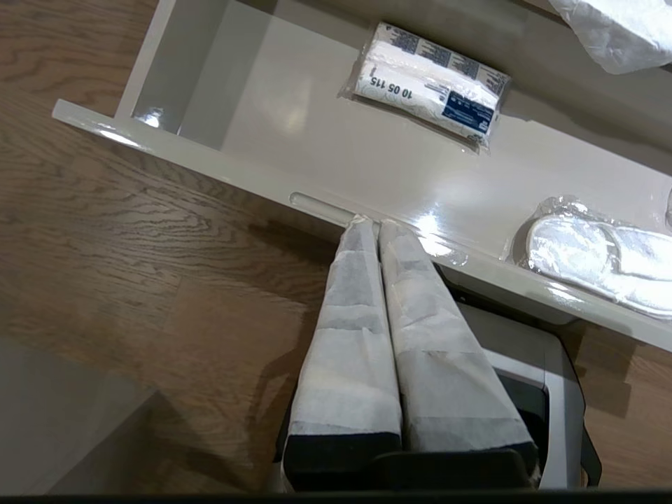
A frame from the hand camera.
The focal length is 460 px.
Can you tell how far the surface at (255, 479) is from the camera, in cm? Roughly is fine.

97 centimeters

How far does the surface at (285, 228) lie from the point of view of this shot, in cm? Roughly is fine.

100 centimeters

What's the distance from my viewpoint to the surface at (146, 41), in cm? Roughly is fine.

45 centimeters

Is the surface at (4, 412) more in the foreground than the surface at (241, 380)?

yes

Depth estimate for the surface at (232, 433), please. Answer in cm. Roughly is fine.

96 centimeters

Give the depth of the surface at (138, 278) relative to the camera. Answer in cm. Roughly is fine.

96 centimeters

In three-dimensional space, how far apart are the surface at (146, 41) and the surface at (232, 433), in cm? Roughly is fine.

79 centimeters

